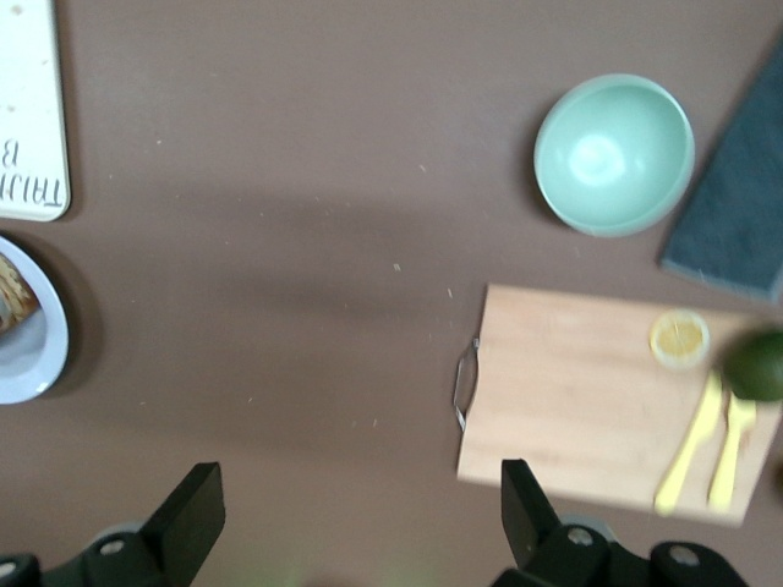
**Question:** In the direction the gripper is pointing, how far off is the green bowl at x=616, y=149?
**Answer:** 12.3 in

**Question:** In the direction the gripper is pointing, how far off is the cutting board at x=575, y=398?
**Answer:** 13.8 in

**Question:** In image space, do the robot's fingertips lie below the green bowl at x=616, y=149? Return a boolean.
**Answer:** True

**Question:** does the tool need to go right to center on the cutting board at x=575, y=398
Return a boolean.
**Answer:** True

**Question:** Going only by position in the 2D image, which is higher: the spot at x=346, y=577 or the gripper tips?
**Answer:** The gripper tips

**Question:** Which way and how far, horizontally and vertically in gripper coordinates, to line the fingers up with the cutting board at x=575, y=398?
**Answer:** 8.5 in right; 3.8 in down

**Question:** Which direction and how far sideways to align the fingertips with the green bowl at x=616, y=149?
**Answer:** 9.0 in right

